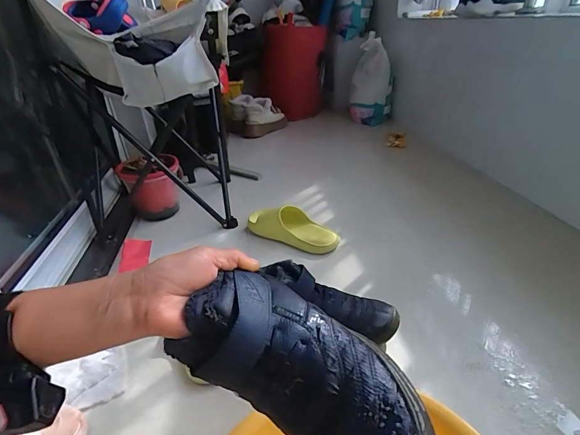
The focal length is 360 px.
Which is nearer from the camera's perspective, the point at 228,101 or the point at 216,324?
the point at 216,324

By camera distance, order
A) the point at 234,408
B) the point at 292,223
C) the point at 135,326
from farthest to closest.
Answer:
the point at 292,223 > the point at 234,408 > the point at 135,326

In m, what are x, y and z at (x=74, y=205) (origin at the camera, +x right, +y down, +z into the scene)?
(-0.571, -0.031, 0.964)

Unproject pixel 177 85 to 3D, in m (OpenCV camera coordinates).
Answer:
(-0.226, -0.263, 0.733)

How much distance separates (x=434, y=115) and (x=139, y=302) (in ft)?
5.69

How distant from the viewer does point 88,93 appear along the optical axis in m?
0.84

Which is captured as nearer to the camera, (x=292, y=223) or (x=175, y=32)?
(x=175, y=32)

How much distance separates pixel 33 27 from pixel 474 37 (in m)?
1.26

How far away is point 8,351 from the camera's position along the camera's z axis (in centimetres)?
26.1

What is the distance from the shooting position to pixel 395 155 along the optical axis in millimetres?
1511

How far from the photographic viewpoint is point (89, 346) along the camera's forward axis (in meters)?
0.27

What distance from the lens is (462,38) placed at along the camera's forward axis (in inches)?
50.62

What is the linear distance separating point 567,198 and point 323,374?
1.56 meters

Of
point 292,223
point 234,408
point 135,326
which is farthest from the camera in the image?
point 292,223

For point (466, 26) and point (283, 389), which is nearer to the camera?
point (283, 389)

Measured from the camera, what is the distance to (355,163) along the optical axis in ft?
5.24

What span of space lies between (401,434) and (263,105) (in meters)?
1.77

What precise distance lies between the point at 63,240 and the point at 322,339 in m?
0.93

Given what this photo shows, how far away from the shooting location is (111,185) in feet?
4.05

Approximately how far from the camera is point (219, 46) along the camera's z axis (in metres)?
0.82

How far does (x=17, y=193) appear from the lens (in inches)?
36.87

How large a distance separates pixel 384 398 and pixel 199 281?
0.17 m

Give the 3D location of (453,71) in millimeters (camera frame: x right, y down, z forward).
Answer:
(675, -599, 1484)
